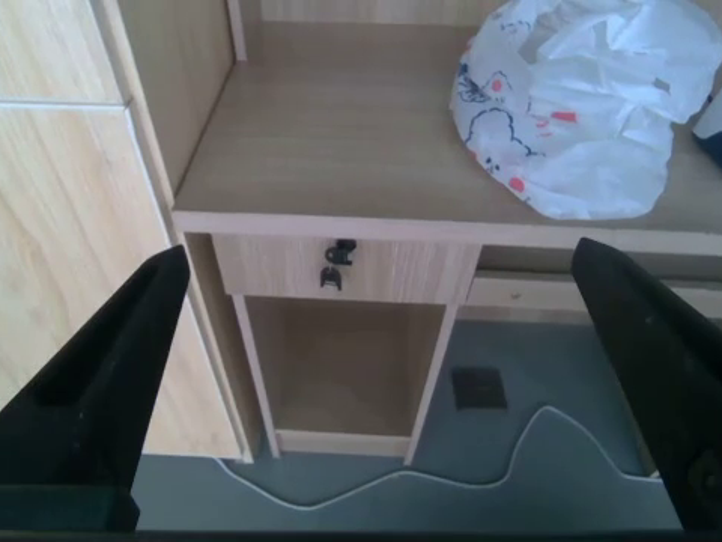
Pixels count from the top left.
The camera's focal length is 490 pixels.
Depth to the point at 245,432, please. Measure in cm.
Roughly 83.6 centimeters.
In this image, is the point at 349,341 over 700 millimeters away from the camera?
Yes.
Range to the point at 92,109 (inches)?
15.2 inches or so.
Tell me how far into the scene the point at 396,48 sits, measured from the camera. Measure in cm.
Somewhere near 69.3 centimeters.
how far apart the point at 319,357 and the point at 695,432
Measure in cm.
approx 90.8 centimeters
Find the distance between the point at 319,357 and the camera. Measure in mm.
Roughly 973 millimeters.
